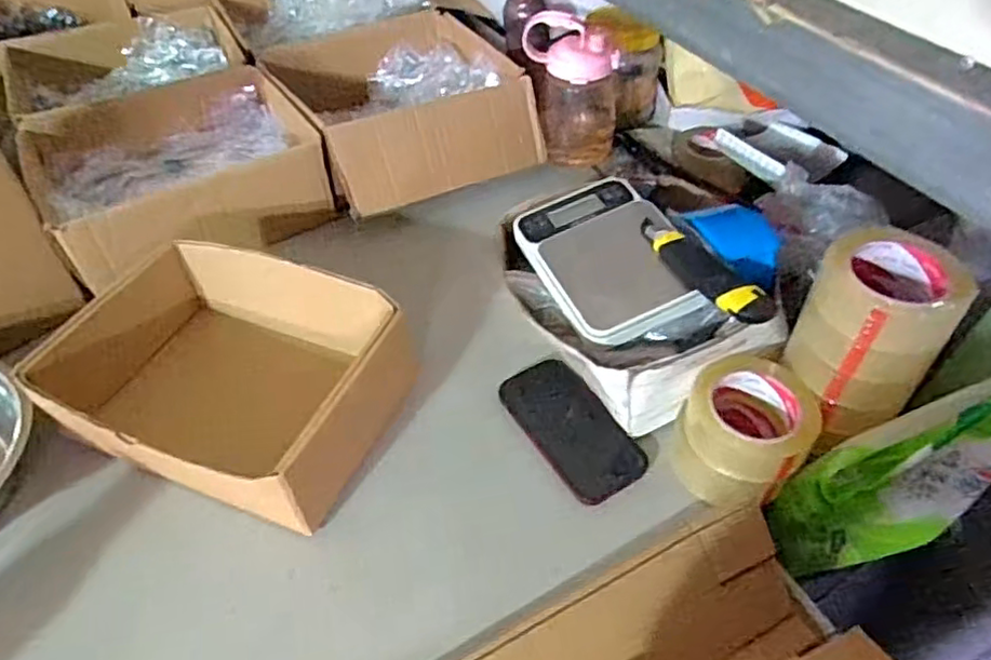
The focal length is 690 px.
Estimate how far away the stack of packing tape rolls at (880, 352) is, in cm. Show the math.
Edge pixels: (946, 249), (818, 452)
Physical span: about 21.5 cm
Span in pixels = sqrt((946 - 818)^2 + (452 - 249)^2) = 240 px
Depth = focal length * physical span / span in pixels = 690 * 21.5 / 240 = 61.8 cm
